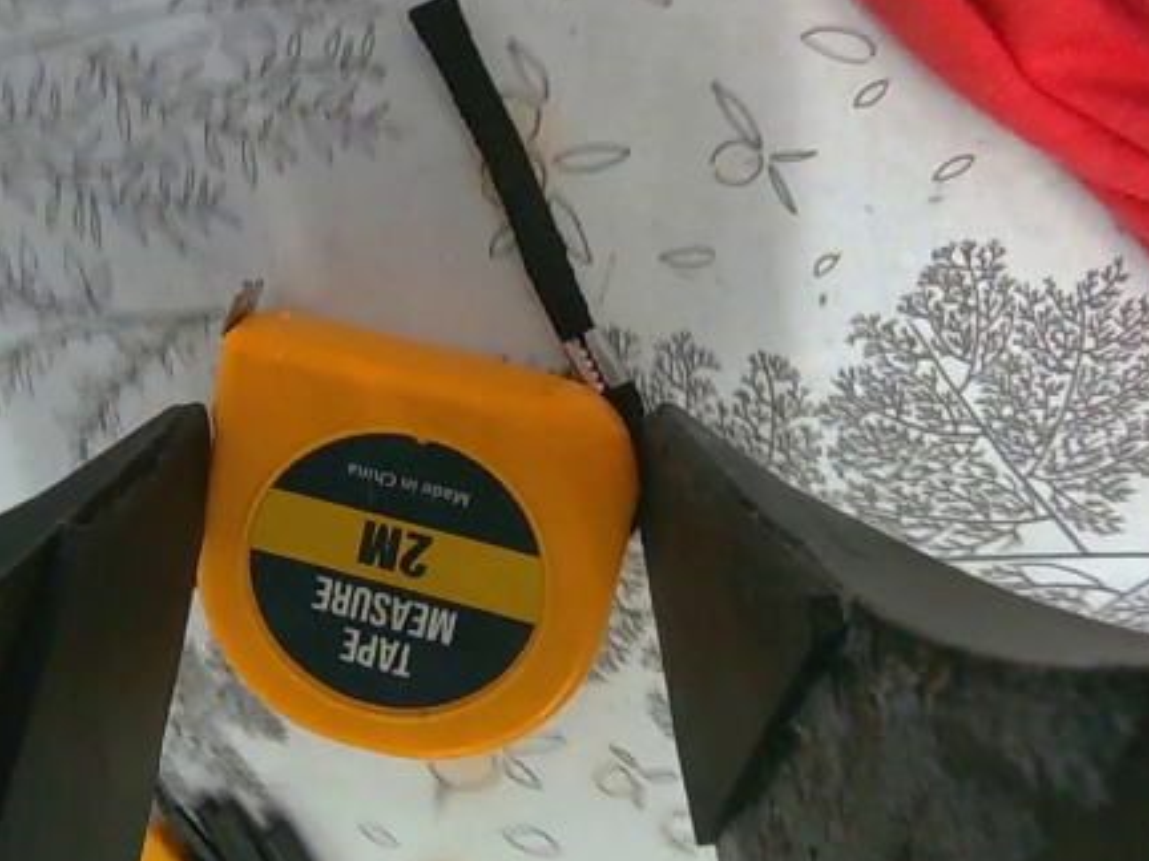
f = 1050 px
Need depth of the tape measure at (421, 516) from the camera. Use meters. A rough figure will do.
0.14 meters
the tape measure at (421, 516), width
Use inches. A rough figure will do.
2 inches
